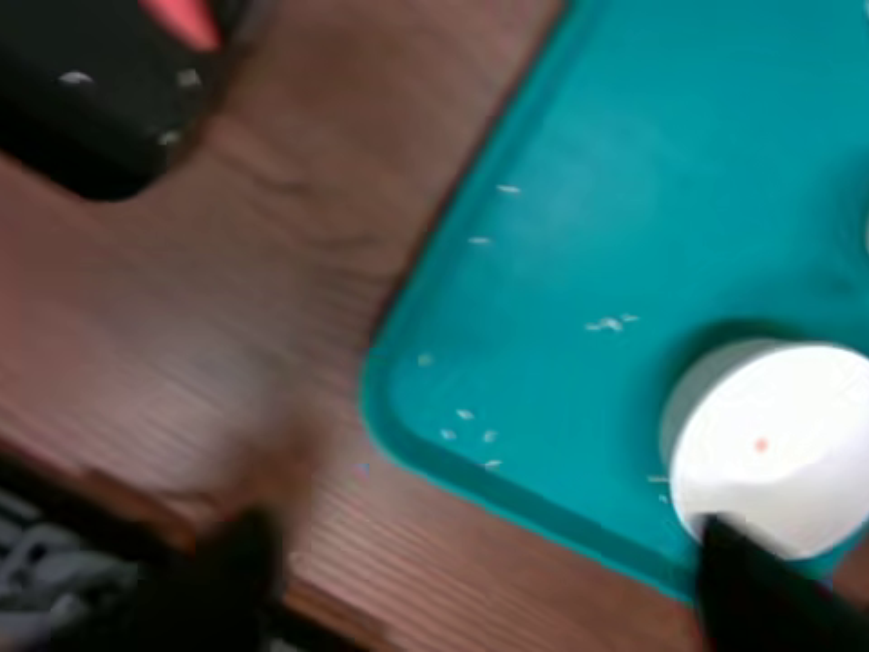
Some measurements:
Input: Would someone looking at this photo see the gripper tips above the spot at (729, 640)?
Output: yes
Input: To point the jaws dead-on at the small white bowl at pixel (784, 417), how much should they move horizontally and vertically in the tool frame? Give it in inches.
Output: right by 6.5 in, down by 4.6 in
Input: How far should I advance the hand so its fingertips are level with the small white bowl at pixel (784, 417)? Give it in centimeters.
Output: approx. 20.0 cm
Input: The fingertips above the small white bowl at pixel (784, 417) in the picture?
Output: no
